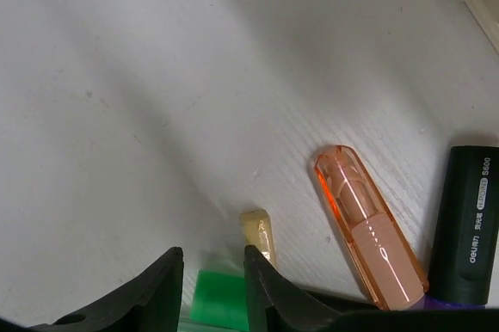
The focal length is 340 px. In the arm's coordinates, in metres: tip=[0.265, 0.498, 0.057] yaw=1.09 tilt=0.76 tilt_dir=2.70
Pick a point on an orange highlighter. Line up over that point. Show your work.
Orange highlighter: at (372, 241)
Going straight down, the gripper lands at: (217, 241)
Offset right in the image ~ 0.073 m
Offset up in the image ~ 0.003 m
Image right, in the arm's axes = (cos(yaw), sin(yaw)) = (cos(1.09), sin(1.09)) = (0.462, 0.887)
Image up, in the arm's axes = (-sin(yaw), cos(yaw)) = (-0.887, 0.462)
Move = offset right * image right + offset up * image up = 0.073 * (0.462, 0.887) + 0.003 * (-0.887, 0.462) = (0.031, 0.066) m
New position = tip + move = (0.265, 0.498) + (0.031, 0.066) = (0.296, 0.564) m
Length of the move = sqrt(0.031**2 + 0.066**2) = 0.073 m
Lined up to begin with (within 0.02 m)? 0.073 >= 0.02, so no
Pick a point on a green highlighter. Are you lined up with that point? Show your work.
Green highlighter: at (222, 301)
Going straight down, the gripper lands at: (217, 241)
Offset right in the image ~ 0.004 m
Offset up in the image ~ -0.026 m
Image right, in the arm's axes = (cos(yaw), sin(yaw)) = (cos(1.09), sin(1.09)) = (0.462, 0.887)
Image up, in the arm's axes = (-sin(yaw), cos(yaw)) = (-0.887, 0.462)
Move = offset right * image right + offset up * image up = 0.004 * (0.462, 0.887) + (-0.026) * (-0.887, 0.462) = (0.025, -0.008) m
New position = tip + move = (0.265, 0.498) + (0.025, -0.008) = (0.290, 0.490) m
Length of the move = sqrt(0.025**2 + (-0.008)**2) = 0.026 m
Lined up (within 0.02 m)? 0.026 >= 0.02, so no
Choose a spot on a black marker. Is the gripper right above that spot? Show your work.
Black marker: at (469, 224)
Going straight down, the gripper lands at: (217, 241)
Offset right in the image ~ 0.116 m
Offset up in the image ~ 0.011 m
Image right, in the arm's axes = (cos(yaw), sin(yaw)) = (cos(1.09), sin(1.09)) = (0.462, 0.887)
Image up, in the arm's axes = (-sin(yaw), cos(yaw)) = (-0.887, 0.462)
Move = offset right * image right + offset up * image up = 0.116 * (0.462, 0.887) + 0.011 * (-0.887, 0.462) = (0.044, 0.108) m
New position = tip + move = (0.265, 0.498) + (0.044, 0.108) = (0.309, 0.606) m
Length of the move = sqrt(0.044**2 + 0.108**2) = 0.117 m
Lined up (within 0.02 m)? 0.117 >= 0.02, so no
